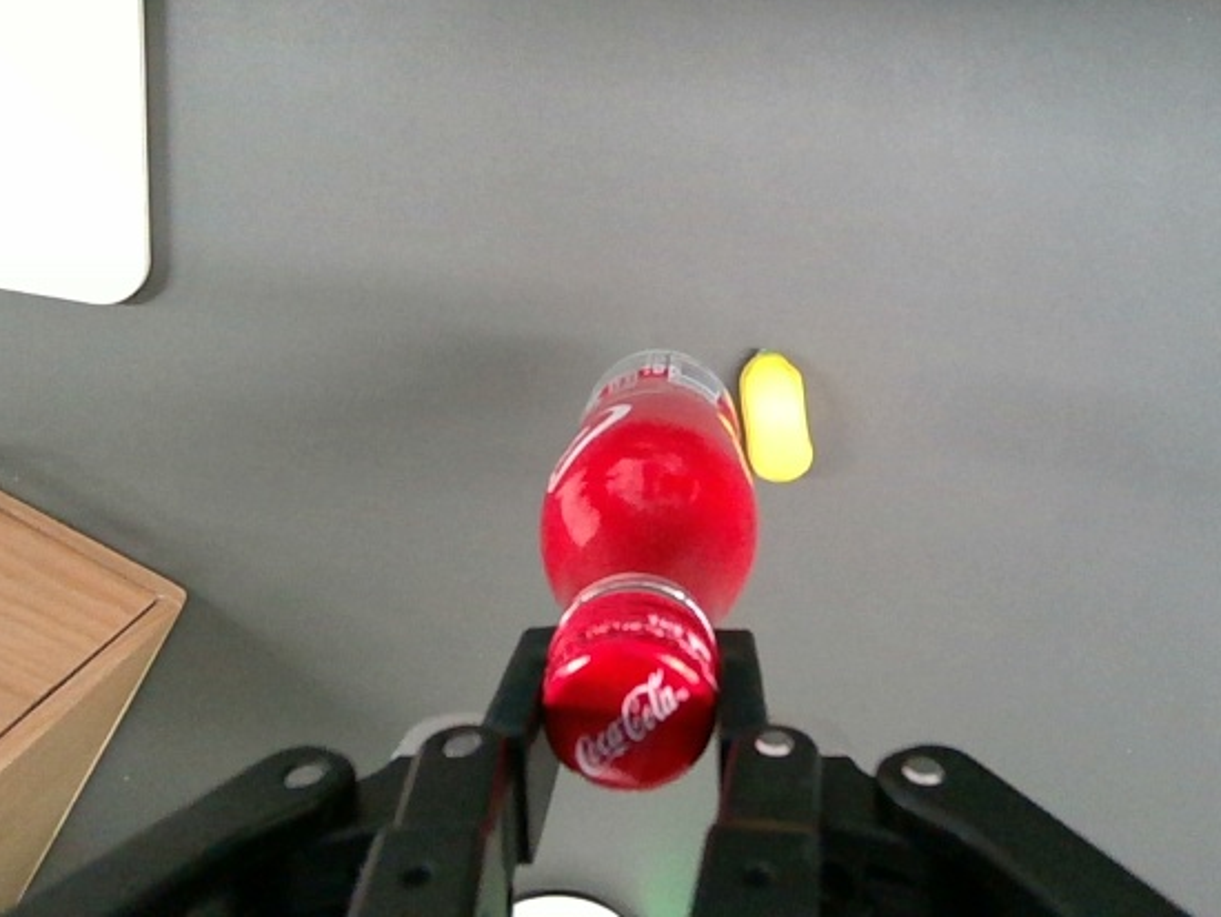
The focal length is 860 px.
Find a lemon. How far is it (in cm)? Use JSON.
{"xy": [775, 416], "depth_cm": 53.8}
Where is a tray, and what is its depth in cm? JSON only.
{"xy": [45, 72], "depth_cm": 51.4}
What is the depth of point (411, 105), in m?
0.523
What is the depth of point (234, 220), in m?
0.545
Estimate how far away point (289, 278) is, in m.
0.556
